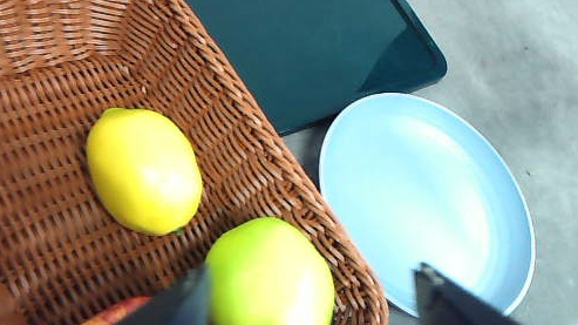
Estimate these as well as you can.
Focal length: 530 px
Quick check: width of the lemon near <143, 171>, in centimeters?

roughly 6 centimeters

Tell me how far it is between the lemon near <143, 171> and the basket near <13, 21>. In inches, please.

roughly 5 inches

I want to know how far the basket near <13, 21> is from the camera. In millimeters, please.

roughly 321 millimeters

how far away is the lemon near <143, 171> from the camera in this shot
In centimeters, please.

roughly 29 centimeters

